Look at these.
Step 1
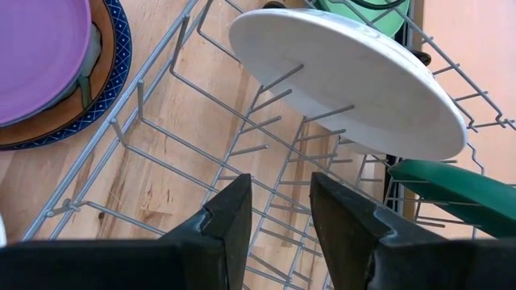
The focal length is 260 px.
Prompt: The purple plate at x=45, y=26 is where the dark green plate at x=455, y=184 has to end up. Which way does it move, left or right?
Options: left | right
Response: left

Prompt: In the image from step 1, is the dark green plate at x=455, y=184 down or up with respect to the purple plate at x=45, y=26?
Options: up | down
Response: down

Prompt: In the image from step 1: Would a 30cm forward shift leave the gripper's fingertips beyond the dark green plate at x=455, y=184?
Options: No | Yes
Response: Yes

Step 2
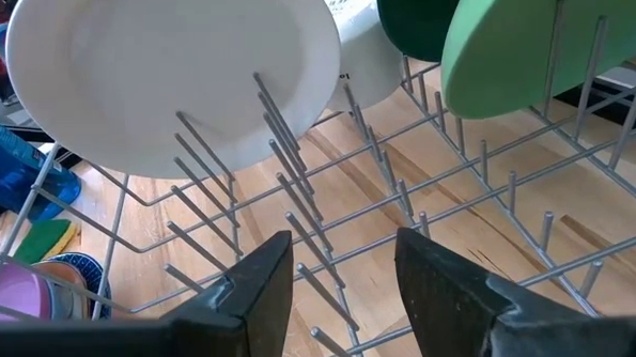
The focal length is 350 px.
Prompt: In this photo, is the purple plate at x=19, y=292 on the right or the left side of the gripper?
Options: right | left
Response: left

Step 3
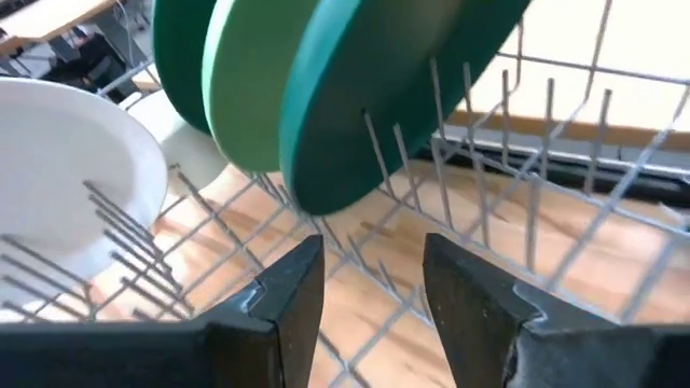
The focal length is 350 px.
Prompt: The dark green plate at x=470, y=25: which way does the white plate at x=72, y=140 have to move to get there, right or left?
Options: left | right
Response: right

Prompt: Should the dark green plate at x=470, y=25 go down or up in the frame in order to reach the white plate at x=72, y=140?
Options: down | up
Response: down

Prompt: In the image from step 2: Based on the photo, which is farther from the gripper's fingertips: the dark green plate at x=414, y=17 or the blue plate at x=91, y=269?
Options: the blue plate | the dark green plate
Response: the blue plate

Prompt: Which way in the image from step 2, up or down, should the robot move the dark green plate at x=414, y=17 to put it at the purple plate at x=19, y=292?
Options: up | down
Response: down

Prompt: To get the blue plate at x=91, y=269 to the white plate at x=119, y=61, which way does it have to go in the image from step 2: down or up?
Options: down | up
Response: up

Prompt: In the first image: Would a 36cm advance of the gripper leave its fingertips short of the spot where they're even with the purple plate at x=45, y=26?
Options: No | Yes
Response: No

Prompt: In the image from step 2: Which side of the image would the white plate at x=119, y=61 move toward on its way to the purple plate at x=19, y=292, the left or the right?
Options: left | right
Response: left

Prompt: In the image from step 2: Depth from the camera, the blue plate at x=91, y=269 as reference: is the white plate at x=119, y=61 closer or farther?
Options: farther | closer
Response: closer

